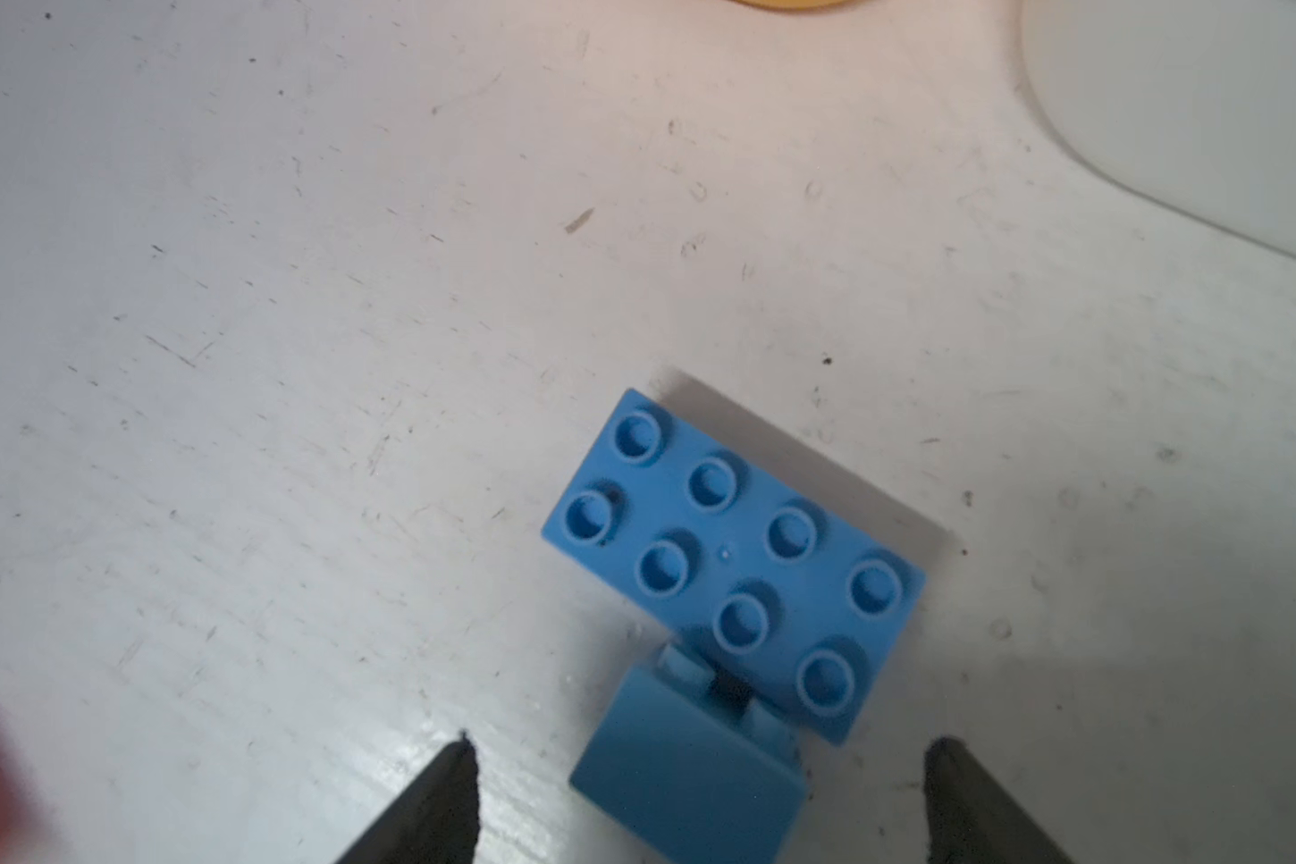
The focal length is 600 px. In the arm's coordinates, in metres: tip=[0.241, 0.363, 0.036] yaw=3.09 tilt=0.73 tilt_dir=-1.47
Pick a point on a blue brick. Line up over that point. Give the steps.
Blue brick: at (756, 574)
Where the gripper would land: (696, 768)
Error right in the image ≈ 0.010 m
Error up in the image ≈ 0.028 m
Image right, in the arm's axes = (cos(yaw), sin(yaw)) = (cos(3.09), sin(3.09)) = (-0.999, 0.052)
Image up, in the arm's axes = (-sin(yaw), cos(yaw)) = (-0.052, -0.999)
Move = error right * image right + error up * image up = 0.010 * (-0.999, 0.052) + 0.028 * (-0.052, -0.999) = (-0.011, -0.027) m
New position = tip + move = (0.241, 0.363) + (-0.011, -0.027) = (0.230, 0.336) m
Length of the move = sqrt((-0.011)^2 + (-0.027)^2) = 0.029 m
Lined up before the move (within 0.02 m)? 0.029 >= 0.02, so no
